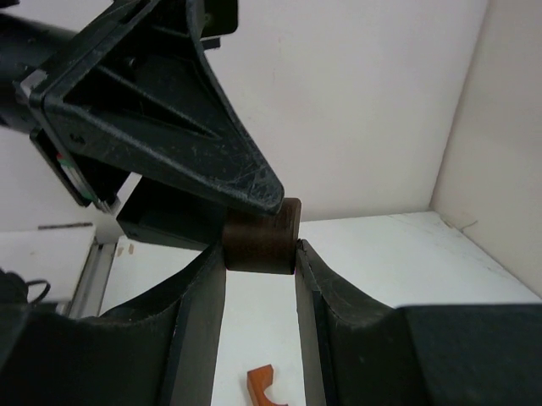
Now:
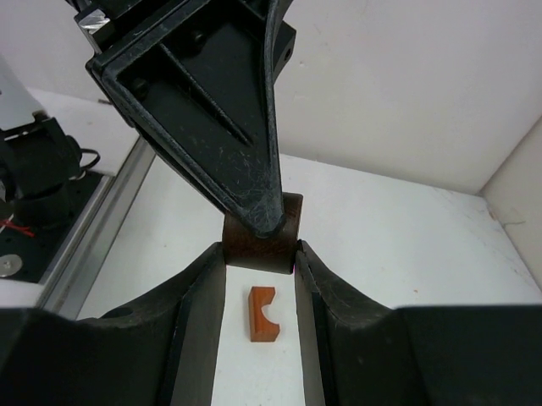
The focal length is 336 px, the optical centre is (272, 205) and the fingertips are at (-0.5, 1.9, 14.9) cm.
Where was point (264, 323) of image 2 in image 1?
[268, 404]
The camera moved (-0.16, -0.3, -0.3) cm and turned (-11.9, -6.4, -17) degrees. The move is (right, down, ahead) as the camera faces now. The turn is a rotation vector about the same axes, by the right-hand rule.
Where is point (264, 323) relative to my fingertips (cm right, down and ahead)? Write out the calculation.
Same point in image 1: (268, 404)
Lens distortion: small
Corrected for the turn = (268, 404) rotated by (11.9, 6.4, 17) degrees = (261, 316)
Shift in y = 316 - 323 = -7 px, too small to triangulate
Depth ≈ 38.5 cm
Right of the camera = (x - centre x) × depth / focal length = (264 - 272) × 38.5 / 336 = -0.9 cm
Down from the camera = (y - centre y) × depth / focal length = (323 - 205) × 38.5 / 336 = 13.5 cm
Offset = (right, down, depth) - fingertips = (-0.9, 13.5, 38.5) - (-0.5, 1.9, 14.9) = (-0.4, 11.6, 23.6) cm
Between the fingers? no
